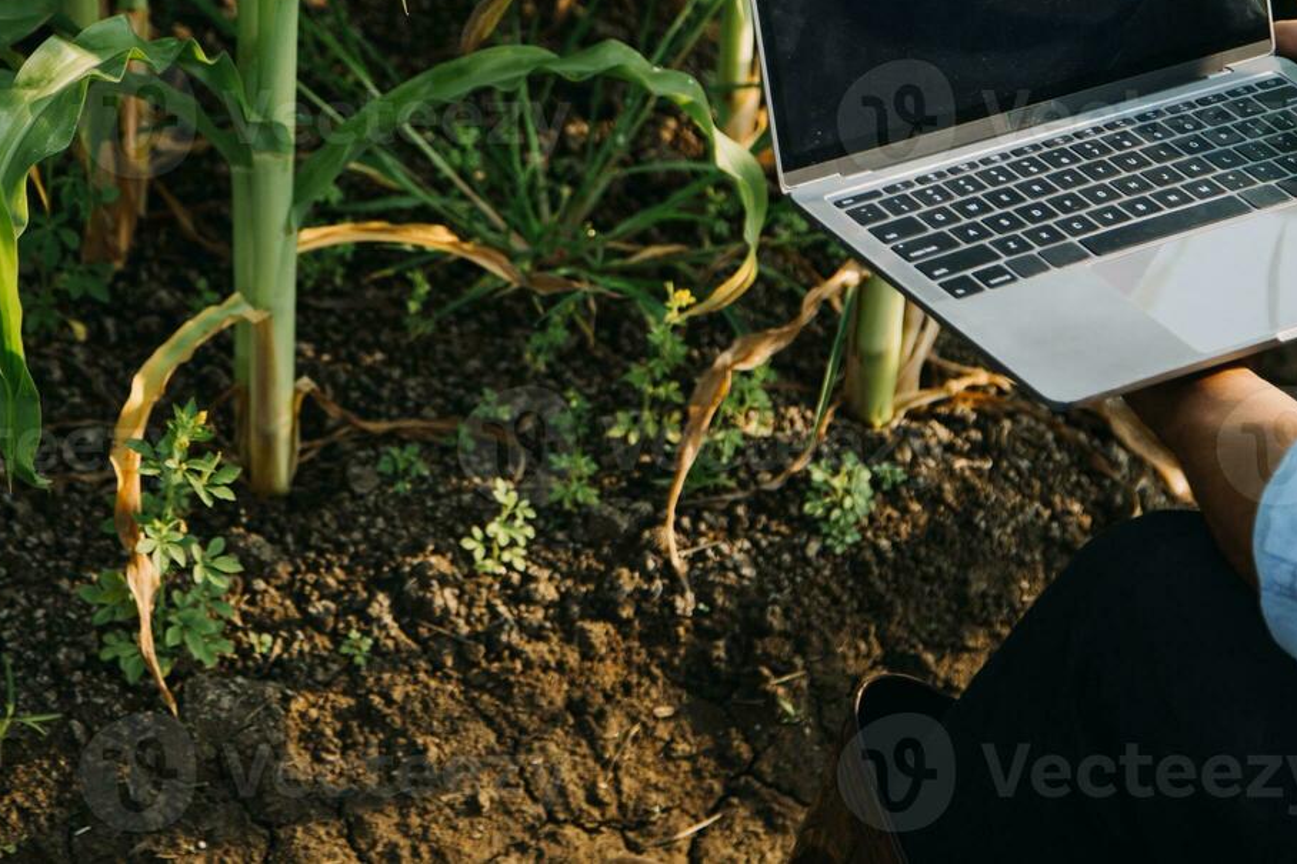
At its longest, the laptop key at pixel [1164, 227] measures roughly 8 centimetres.
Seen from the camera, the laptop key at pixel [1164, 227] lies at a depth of 148 centimetres.
